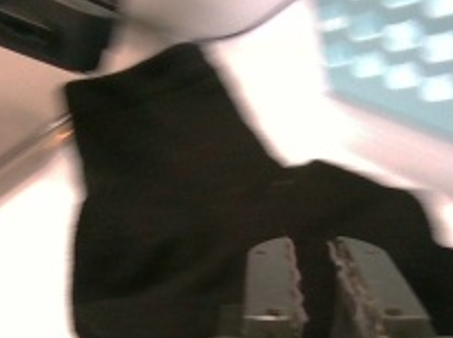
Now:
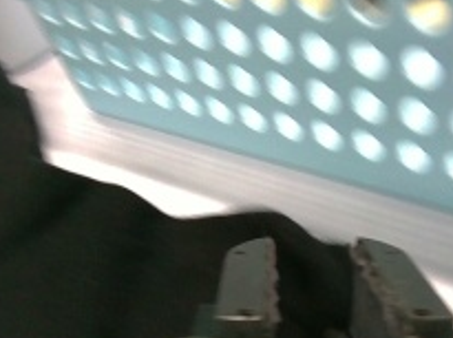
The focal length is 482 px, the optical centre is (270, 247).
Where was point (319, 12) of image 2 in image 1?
out of view
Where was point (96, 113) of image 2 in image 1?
[329, 94]
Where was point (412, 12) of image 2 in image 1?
out of view
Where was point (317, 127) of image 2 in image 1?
out of view
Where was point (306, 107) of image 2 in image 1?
out of view
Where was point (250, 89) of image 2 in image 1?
out of view
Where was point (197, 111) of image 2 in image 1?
out of view
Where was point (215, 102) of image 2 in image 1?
out of view
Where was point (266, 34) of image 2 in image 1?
out of view
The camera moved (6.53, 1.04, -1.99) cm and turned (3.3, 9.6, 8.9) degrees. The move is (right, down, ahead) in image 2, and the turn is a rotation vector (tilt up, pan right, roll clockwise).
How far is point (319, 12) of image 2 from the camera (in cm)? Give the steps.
In image 1: out of view, so can't triangulate
Depth by eye ≈ 12.8 cm
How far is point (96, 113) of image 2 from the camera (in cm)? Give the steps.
In image 1: (329, 94)
Lens distortion: small
With the camera's turn undone = (329, 94) rotated by (-3.3, -9.6, -8.9) degrees = (226, 123)
Parallax in x = 226 - 96 = 130 px
Pixels from centre = 226 - 270 = -44 px
Depth = (focal length × move right - pixels from centre × move ahead) / parallax = (482 × 6.53 - (-44) × (-1.99)) / 130 = (3147.46 - 87.56) / 130 = 3059.9 / 130 = 23.5 cm
